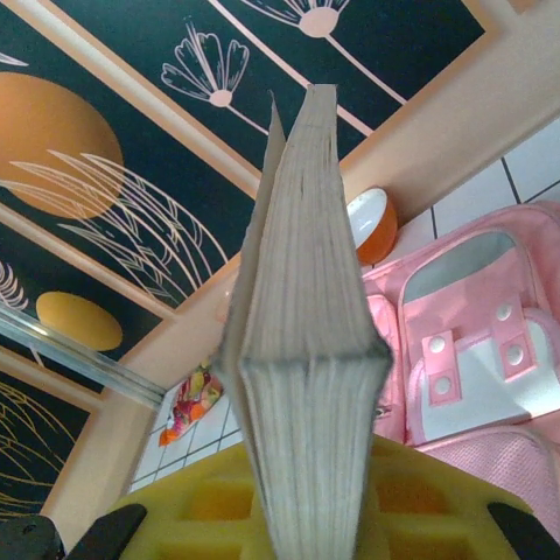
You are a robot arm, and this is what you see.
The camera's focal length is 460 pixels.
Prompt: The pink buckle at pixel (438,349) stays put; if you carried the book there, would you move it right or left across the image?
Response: right

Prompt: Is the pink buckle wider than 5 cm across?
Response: nope

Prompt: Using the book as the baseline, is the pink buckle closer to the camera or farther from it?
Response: farther

